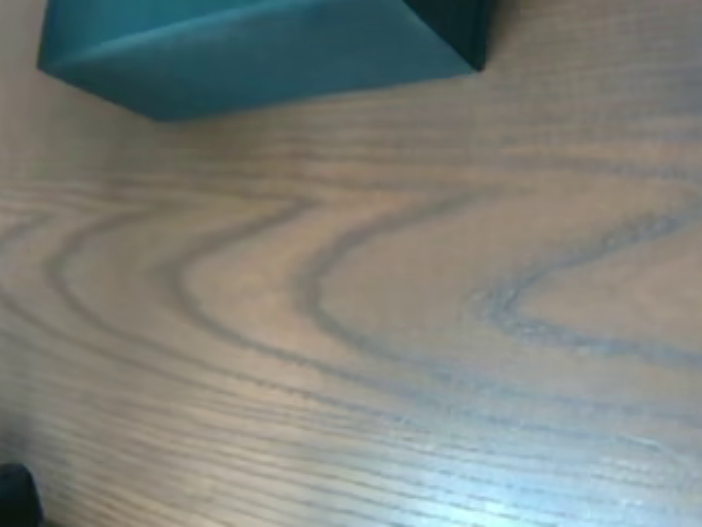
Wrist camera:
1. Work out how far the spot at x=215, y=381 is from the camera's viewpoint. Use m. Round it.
0.36m
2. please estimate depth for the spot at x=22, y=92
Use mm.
515mm
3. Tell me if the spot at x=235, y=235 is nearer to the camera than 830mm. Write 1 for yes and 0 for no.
1
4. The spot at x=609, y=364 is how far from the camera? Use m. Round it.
0.25m
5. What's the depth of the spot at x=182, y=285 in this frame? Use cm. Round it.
39cm
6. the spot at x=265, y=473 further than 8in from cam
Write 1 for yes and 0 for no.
1
